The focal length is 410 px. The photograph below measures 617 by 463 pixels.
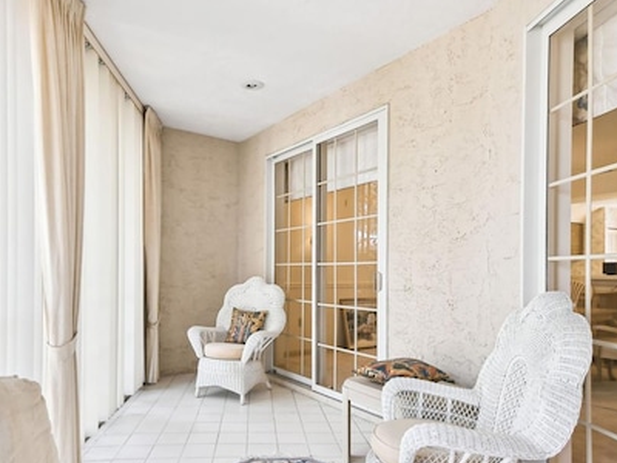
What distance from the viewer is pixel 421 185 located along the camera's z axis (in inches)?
119

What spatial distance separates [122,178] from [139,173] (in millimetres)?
503

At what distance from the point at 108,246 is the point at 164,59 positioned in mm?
1499

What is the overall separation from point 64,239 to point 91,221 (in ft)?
2.59

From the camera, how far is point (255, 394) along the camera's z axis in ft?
12.7

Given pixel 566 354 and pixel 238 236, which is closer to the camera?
pixel 566 354

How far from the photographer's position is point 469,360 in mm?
2555

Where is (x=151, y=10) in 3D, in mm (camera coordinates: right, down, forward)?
(-963, -1340, 2479)

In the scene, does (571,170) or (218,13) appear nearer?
(571,170)

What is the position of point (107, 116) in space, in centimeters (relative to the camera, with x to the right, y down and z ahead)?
(-157, -89, 308)

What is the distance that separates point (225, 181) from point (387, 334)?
282 cm

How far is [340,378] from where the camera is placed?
12.2 feet

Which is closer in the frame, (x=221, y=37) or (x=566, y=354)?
(x=566, y=354)

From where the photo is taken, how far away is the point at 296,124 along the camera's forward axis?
4290 mm

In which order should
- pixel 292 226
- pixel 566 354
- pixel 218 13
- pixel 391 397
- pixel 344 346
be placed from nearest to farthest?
pixel 566 354 < pixel 391 397 < pixel 218 13 < pixel 344 346 < pixel 292 226

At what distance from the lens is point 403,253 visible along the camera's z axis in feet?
10.2

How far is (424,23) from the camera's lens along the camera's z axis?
2.78 metres

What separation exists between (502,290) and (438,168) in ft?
3.06

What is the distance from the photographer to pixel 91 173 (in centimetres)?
283

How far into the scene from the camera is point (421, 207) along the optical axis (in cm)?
300

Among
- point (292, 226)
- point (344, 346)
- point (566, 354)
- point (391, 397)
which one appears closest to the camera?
point (566, 354)

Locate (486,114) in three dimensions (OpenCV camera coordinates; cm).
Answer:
(103, -68, 258)

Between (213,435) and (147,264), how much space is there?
6.39 feet
